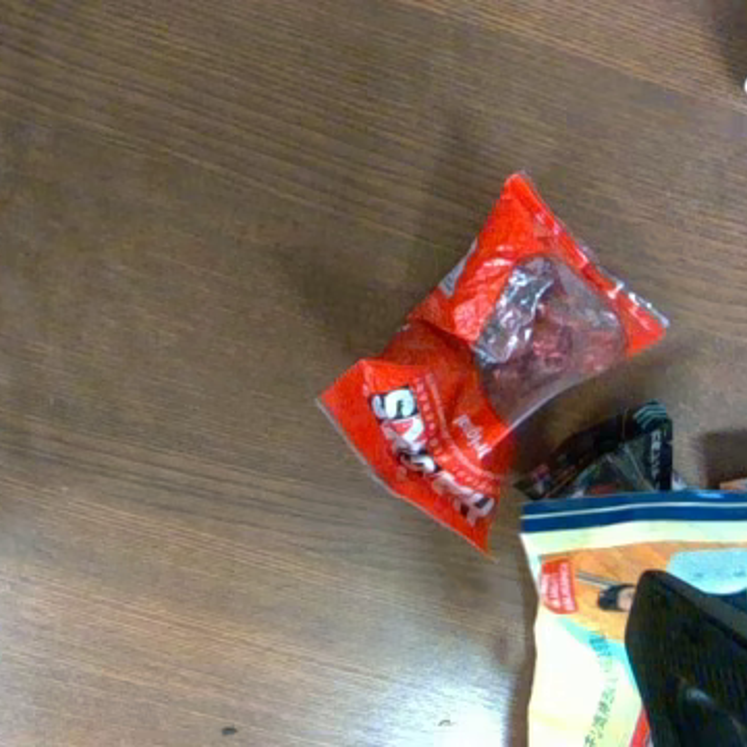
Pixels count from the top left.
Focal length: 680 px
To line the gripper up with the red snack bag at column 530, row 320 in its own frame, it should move 4.1 inches to the right and 1.6 inches down.
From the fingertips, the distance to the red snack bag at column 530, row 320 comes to 9.6 inches.
